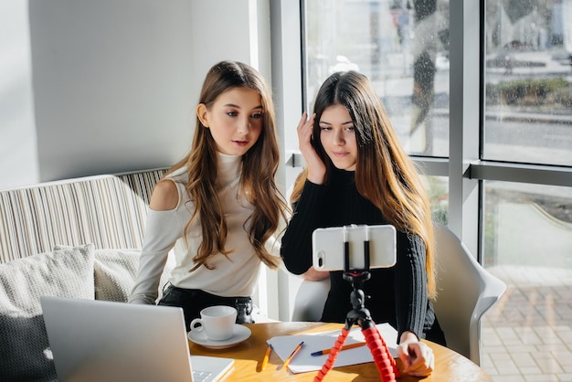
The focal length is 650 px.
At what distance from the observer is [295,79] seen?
3146 millimetres

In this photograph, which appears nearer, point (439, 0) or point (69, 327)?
point (69, 327)

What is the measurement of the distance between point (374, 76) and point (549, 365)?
4.60ft

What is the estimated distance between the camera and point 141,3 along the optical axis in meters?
2.85

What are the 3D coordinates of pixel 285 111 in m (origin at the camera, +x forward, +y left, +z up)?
(3.12, 0.00, 0.38)

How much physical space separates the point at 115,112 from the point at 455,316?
5.31 feet

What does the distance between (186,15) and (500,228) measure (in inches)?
67.7

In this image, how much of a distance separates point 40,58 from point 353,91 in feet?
4.19

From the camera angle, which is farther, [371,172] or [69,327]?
[371,172]

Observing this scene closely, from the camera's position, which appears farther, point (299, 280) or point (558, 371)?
point (299, 280)

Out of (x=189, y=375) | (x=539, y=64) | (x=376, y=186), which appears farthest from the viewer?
(x=539, y=64)

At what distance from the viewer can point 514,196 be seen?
2480 millimetres

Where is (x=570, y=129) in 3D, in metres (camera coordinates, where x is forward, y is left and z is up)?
(2.30, -1.01, 0.22)

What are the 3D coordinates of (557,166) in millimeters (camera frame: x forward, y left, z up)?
(2330, -977, 87)

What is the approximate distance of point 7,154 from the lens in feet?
7.82

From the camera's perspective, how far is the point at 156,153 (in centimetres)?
296

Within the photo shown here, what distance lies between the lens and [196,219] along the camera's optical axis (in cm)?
202

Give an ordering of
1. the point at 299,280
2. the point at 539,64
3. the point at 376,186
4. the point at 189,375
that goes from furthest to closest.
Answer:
the point at 299,280
the point at 539,64
the point at 376,186
the point at 189,375

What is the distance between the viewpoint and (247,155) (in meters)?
2.12

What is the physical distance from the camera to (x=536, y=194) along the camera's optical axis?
2.42 metres

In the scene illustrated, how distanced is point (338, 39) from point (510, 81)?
2.97ft

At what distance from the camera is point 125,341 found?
4.44ft

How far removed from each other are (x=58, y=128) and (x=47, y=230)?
442 mm
